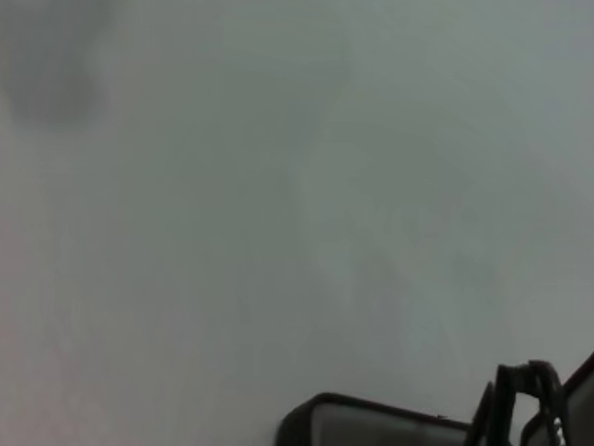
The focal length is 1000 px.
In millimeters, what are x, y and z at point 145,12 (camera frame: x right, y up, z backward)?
(-38, 53, -255)

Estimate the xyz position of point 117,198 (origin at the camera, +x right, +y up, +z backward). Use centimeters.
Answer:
(-4.0, 0.5, -22.6)

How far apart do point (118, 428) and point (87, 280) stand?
0.031 meters

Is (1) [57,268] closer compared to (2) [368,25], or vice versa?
(1) [57,268]

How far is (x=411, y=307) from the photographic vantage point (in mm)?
267

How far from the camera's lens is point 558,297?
1.007 feet

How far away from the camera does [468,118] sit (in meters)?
0.317

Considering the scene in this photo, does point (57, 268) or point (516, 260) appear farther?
point (516, 260)

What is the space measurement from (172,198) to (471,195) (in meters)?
0.106

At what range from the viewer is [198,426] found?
0.215 m

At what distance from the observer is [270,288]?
242 millimetres

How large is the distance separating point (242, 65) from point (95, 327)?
0.089 metres

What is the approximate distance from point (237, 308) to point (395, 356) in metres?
0.047

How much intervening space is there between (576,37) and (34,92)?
231 millimetres

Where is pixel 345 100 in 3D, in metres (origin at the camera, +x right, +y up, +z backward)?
(0.014, 0.035, -0.286)

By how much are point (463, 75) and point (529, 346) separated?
3.64 inches

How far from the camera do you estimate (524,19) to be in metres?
0.364

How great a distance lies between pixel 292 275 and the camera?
247 mm

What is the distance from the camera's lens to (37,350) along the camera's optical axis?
0.201m

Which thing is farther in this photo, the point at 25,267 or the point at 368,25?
the point at 368,25

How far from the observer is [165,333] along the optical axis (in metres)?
0.220
